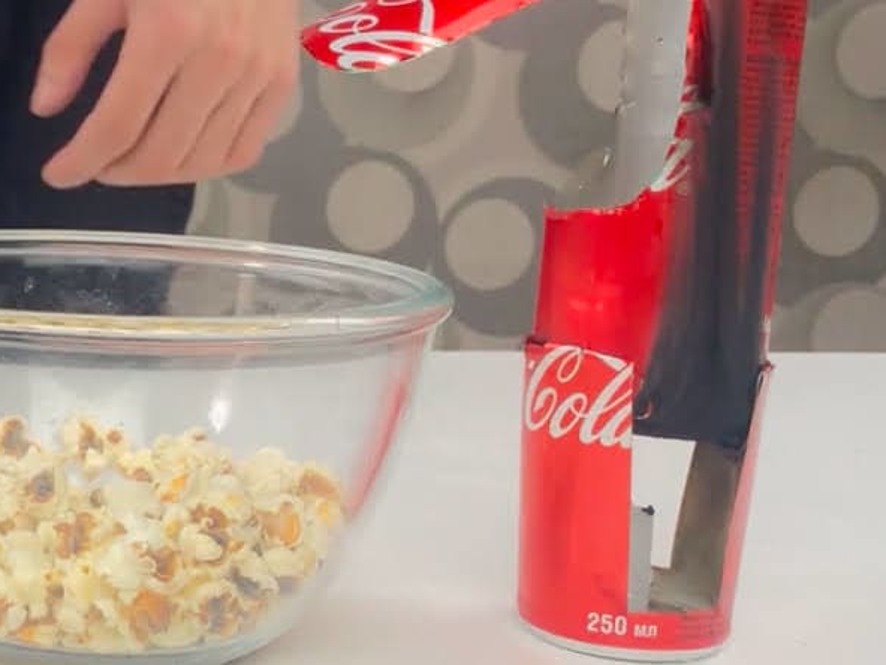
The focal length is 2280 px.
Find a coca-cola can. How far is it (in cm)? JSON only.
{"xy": [614, 518], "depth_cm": 56.7}
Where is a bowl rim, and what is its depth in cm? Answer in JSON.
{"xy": [102, 325], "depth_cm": 53.8}
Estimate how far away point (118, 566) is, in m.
0.544
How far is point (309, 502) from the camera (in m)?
0.579
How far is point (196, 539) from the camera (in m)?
0.550
